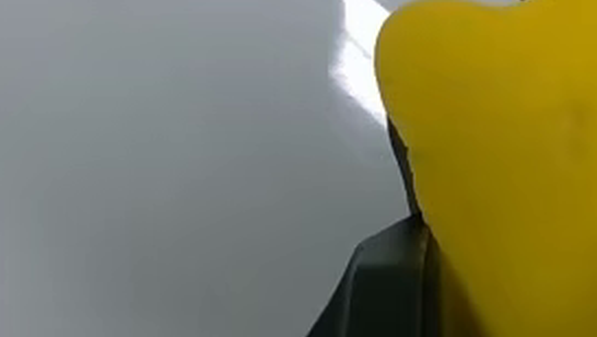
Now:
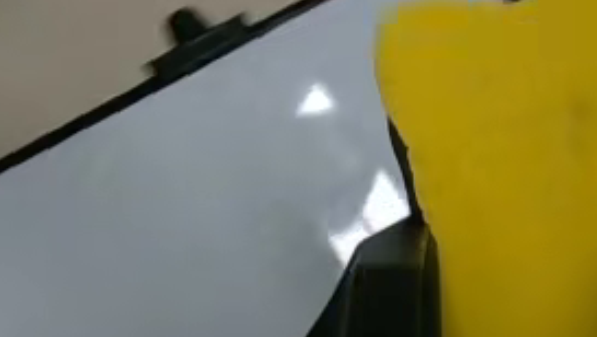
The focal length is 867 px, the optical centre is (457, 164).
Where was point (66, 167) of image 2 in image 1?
out of view
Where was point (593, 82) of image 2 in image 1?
moved
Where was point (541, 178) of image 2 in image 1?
moved
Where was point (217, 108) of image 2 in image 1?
out of view
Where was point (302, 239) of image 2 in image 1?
out of view
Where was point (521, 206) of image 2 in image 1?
moved
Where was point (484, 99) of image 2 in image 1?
moved
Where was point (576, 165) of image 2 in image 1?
moved
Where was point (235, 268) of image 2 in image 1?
out of view
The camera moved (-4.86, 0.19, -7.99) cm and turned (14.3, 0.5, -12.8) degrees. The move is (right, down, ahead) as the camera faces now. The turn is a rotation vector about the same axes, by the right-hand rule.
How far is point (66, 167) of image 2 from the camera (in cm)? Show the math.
In image 1: out of view, so can't triangulate
Depth: about 23.8 cm
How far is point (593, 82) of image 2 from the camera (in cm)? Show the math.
In image 1: it moved, so can't triangulate
Depth: about 9.3 cm
